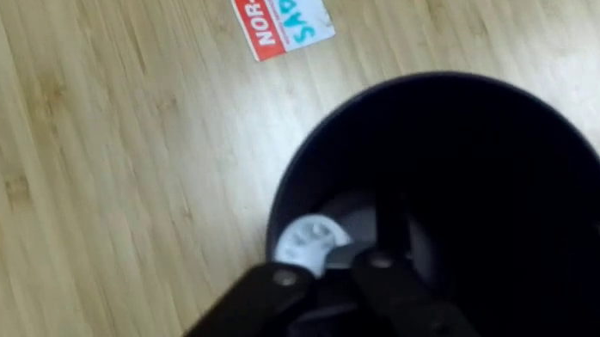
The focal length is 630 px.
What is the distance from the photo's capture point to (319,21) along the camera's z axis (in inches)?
10.94

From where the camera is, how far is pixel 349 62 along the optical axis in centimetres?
27.6

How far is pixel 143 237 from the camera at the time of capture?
25.9 cm

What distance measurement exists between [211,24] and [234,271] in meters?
0.105

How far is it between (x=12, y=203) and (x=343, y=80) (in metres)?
0.140

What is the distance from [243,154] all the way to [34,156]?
8.0cm

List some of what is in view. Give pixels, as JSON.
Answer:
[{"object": "cup", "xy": [479, 186]}]

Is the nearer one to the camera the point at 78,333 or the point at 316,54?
the point at 78,333

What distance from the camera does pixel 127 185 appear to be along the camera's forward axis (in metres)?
0.262

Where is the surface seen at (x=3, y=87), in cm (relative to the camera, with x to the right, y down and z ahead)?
(-11.6, -3.3, 26.6)

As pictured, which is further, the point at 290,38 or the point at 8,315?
the point at 290,38

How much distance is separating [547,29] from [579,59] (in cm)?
2.1

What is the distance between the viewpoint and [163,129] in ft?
0.874

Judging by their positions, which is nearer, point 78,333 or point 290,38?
point 78,333

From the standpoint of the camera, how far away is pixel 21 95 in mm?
266

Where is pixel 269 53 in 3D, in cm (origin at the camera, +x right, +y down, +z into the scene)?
(-1.3, -5.0, 27.4)

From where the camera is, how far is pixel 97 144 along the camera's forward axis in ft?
0.867

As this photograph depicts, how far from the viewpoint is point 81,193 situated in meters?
0.261
